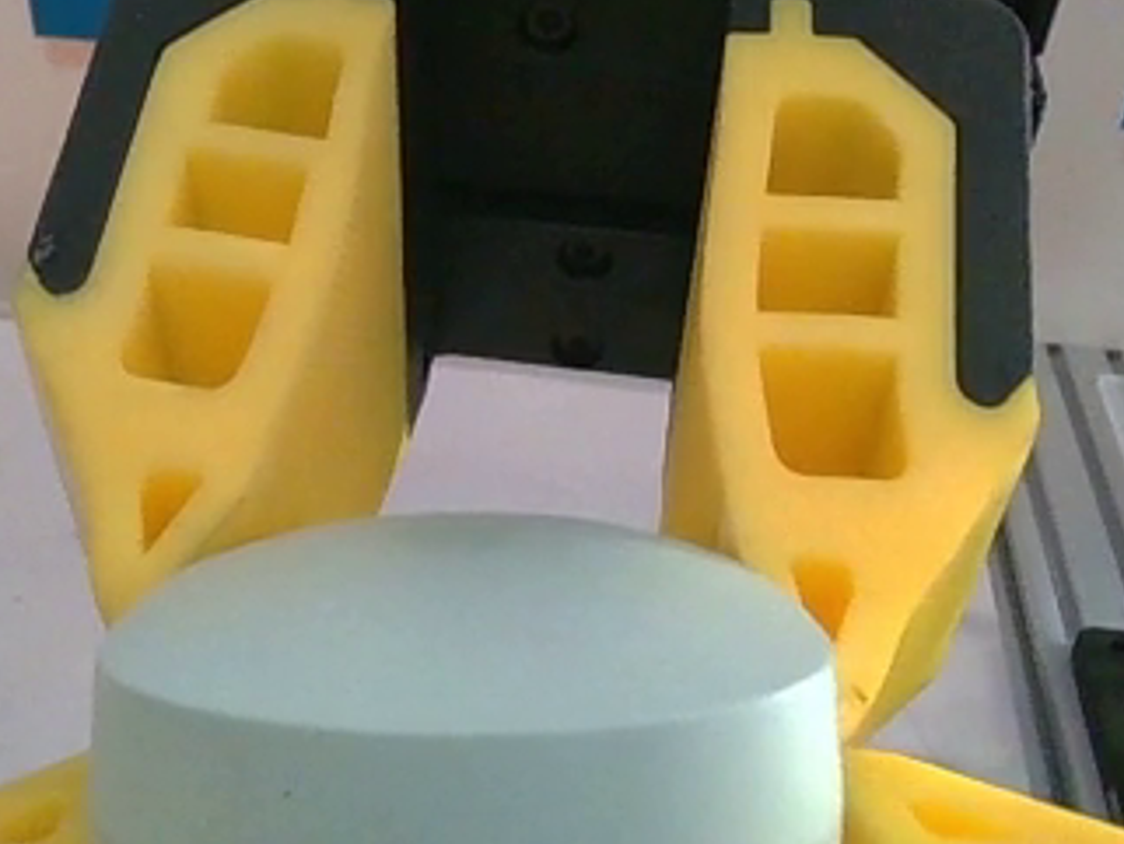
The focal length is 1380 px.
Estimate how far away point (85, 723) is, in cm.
50.1
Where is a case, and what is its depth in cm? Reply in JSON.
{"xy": [456, 824], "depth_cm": 5.8}
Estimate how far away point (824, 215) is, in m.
0.109
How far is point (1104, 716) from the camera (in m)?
0.494
